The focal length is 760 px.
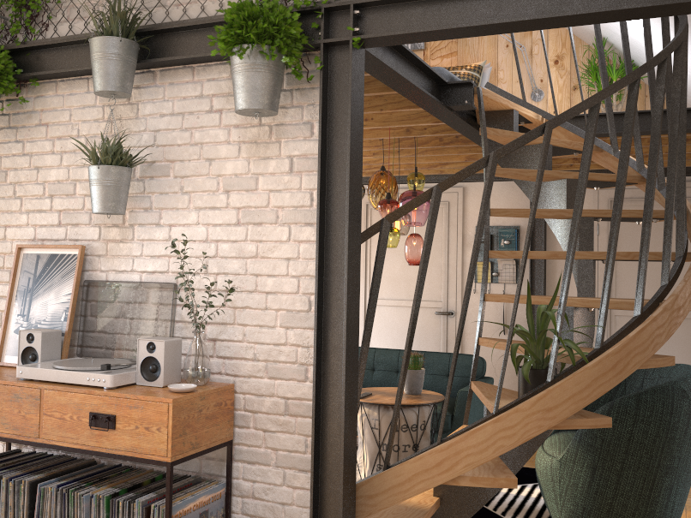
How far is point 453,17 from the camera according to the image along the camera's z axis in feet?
9.30

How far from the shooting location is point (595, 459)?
13.0 feet

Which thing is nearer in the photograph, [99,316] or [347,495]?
[347,495]

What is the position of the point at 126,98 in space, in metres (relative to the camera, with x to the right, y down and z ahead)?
(-0.98, -0.72, 3.37)

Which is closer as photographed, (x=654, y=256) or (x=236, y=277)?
(x=236, y=277)

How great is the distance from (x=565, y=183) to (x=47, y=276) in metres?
2.76

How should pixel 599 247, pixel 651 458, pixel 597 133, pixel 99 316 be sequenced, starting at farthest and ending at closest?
pixel 599 247 > pixel 597 133 > pixel 651 458 > pixel 99 316

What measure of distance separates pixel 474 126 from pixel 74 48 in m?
2.40

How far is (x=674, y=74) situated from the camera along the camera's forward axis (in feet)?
11.4

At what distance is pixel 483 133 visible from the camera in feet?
13.6

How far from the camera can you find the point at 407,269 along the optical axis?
7.91 meters

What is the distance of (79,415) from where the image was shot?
2.98 m

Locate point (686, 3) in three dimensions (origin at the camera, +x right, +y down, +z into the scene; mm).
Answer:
(1120, -840, 2478)

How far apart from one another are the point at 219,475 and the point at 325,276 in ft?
3.25

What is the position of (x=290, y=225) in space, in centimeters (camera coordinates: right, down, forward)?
(-23, -14, 314)

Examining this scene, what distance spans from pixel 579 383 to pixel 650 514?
1.40 m

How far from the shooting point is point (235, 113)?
326 cm

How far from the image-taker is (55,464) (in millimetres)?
3367

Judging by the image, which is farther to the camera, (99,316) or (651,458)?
(651,458)

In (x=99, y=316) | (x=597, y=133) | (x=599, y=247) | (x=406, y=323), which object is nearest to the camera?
(x=99, y=316)

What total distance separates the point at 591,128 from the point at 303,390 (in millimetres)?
1592

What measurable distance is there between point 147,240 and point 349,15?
1339mm

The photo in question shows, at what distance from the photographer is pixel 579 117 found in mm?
5010
